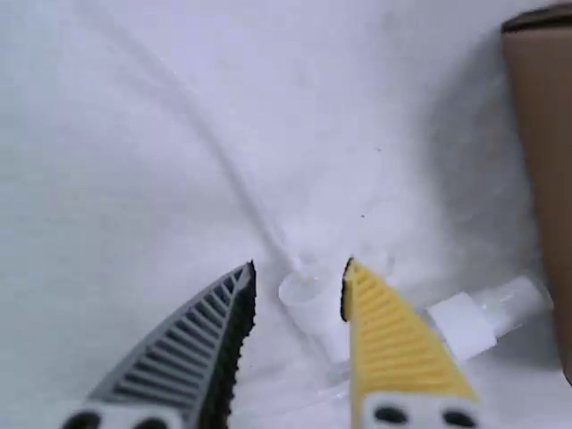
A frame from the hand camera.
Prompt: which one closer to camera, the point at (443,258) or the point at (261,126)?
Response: The point at (261,126) sits closer.

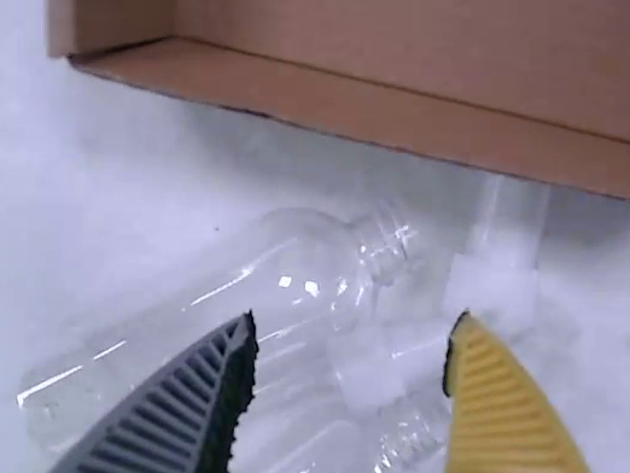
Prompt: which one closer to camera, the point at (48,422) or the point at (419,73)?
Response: The point at (419,73) sits closer.

